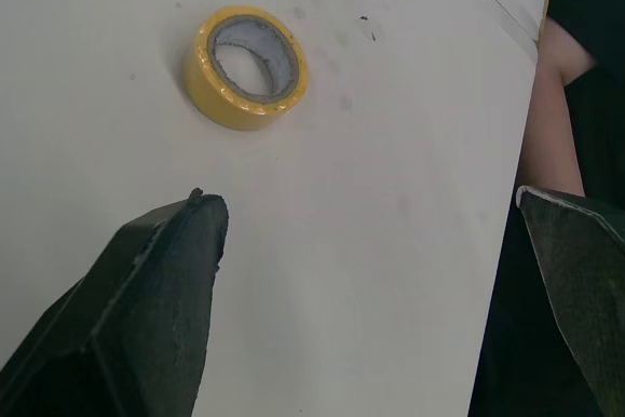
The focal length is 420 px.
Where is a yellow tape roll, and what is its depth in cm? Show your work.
Position in the image: (248, 27)
Edge pixels: (200, 25), (285, 110)
Size in the image = sqrt((285 - 200)^2 + (110 - 25)^2) = 120 px
Actual size: about 4.2 cm
Distance = focal length * actual size / size in the image = 420 * 4.2 / 120 = 14.7 cm
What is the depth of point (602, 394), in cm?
7.3
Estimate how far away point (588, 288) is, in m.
0.07
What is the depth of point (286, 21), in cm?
19.1
